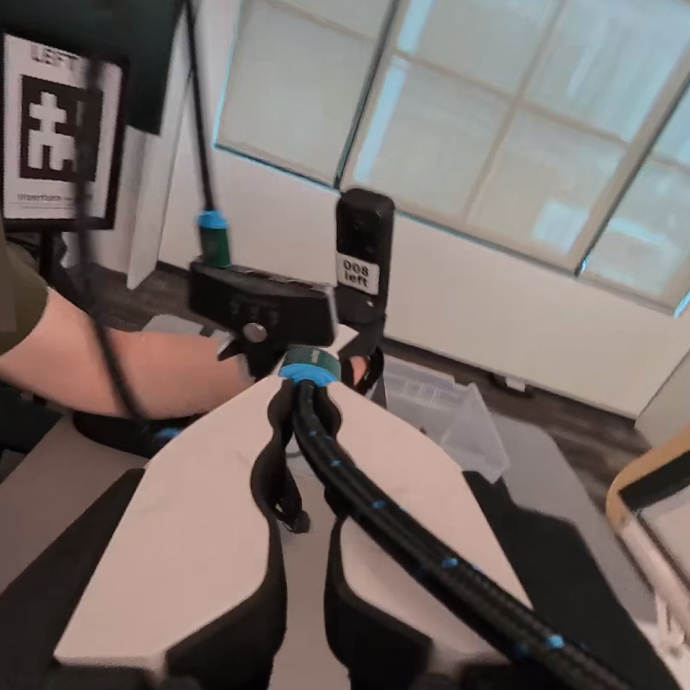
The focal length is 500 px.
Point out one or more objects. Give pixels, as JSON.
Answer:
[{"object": "cable", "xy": [426, 547]}]

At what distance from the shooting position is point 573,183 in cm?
307.8

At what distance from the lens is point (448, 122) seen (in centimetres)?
293.9

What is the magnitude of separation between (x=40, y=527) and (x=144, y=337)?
0.715ft

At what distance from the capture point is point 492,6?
2.77m

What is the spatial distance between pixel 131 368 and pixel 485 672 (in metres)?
0.52

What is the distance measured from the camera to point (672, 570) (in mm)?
426

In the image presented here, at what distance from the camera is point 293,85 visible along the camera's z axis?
2.82 meters

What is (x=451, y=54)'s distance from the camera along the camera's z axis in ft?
9.28

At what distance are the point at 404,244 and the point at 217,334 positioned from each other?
7.714 ft

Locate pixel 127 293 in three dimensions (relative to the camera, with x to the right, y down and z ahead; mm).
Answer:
(-1171, -249, 2636)

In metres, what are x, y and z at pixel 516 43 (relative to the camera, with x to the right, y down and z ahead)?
(0.835, -1.469, 2.829)

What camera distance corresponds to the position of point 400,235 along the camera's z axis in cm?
306.6

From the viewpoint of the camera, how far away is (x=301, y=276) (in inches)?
122.22
